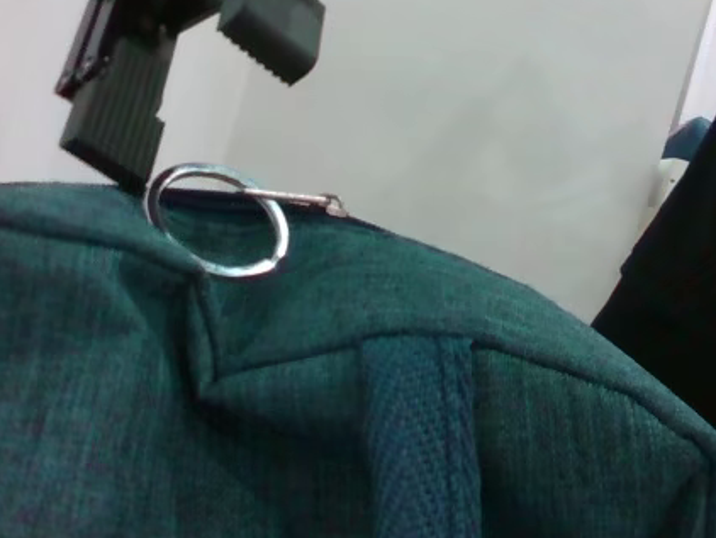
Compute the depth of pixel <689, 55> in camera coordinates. 1.48 metres
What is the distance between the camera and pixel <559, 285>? 1.52 metres
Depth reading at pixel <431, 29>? 1.47 metres
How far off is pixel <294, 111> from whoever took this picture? 1.49 metres
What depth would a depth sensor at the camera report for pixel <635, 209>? 1.51 metres
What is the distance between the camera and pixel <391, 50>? 1.48 metres
